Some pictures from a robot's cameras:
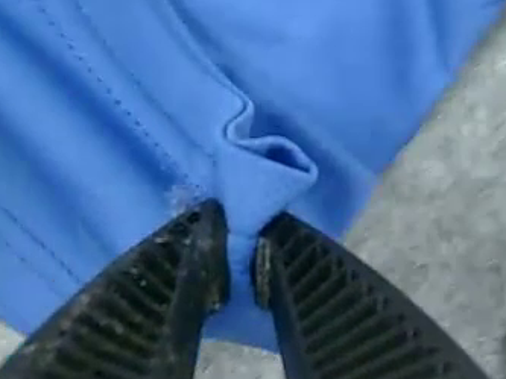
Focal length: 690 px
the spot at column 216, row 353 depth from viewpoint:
18.7 cm
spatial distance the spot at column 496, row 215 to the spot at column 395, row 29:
6.0 cm
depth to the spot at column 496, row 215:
18.2 cm
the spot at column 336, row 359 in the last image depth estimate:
9.5 cm
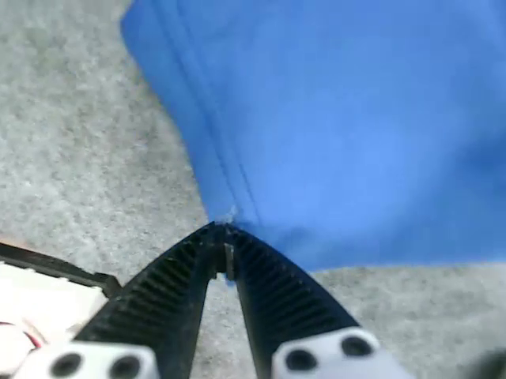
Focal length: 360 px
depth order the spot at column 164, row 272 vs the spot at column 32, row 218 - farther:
the spot at column 32, row 218
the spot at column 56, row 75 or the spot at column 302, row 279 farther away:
the spot at column 56, row 75
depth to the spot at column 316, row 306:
9.2 cm
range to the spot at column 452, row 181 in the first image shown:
17.9 cm
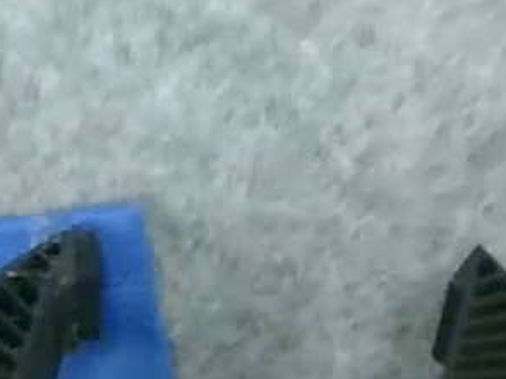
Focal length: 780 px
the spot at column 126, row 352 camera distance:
14.3 cm
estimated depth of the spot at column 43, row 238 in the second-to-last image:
17.0 cm
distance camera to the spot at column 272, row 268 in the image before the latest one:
10.7 cm
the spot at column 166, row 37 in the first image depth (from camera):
14.6 cm
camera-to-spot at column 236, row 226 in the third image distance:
14.7 cm
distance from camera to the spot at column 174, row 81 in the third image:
13.8 cm
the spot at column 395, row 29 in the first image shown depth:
15.5 cm
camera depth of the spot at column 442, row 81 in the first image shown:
15.8 cm
